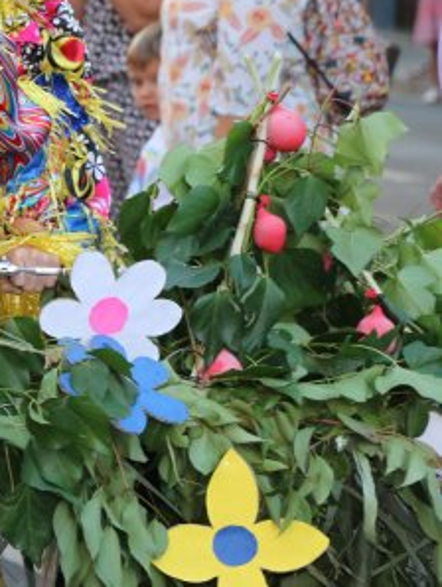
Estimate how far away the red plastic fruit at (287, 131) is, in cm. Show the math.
Edge pixels: (283, 105), (283, 153)
Actual size ~ 9.3 cm
Size in pixels = 153 - 105 = 48 px
Focal length ~ 4880 px
Distance = focal length * actual size / size in pixels = 4880 * 9.3 / 48 = 945.5 cm
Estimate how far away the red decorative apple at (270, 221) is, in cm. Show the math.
Edge pixels: (269, 197), (262, 250)
Actual size ~ 10.4 cm
Size in pixels = sqrt((269 - 262)**2 + (250 - 197)**2) = 53 px
Distance = focal length * actual size / size in pixels = 4880 * 10.4 / 53 = 957.6 cm
